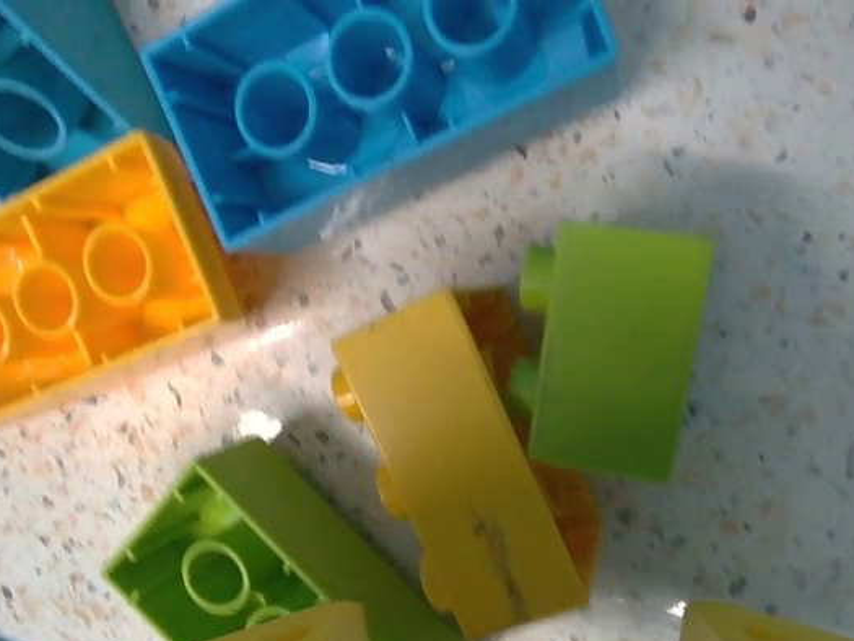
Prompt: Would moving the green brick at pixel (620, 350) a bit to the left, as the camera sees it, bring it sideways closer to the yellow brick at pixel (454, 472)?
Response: yes

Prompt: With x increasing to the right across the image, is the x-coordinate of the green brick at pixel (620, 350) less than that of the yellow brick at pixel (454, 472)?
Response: no

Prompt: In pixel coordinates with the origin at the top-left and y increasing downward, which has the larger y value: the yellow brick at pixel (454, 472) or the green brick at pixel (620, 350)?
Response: the yellow brick

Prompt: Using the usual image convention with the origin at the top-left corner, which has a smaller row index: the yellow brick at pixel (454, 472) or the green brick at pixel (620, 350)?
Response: the green brick

